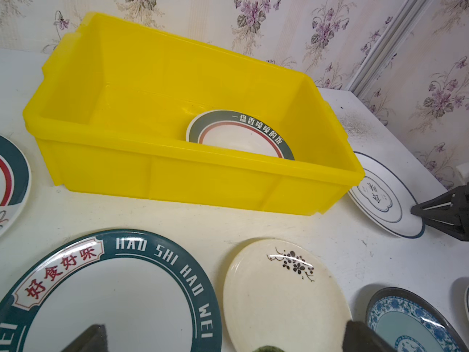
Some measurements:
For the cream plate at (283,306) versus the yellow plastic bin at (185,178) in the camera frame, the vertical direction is down.
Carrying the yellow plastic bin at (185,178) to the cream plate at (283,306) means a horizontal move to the right in the frame.
